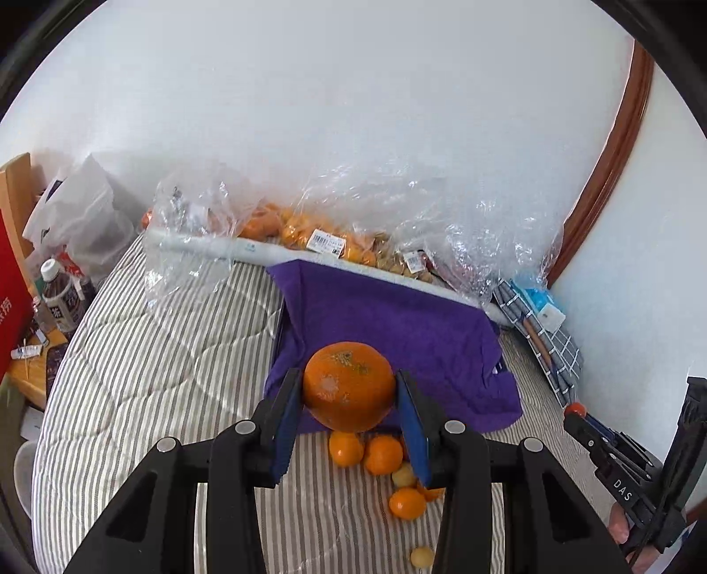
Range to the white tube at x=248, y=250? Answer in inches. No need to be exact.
14 inches
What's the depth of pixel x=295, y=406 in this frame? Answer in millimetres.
96 millimetres
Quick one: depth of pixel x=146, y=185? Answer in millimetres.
392 millimetres
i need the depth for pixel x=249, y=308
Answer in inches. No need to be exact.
13 inches
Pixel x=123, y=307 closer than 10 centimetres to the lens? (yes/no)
no
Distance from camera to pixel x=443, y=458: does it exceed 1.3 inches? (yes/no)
yes
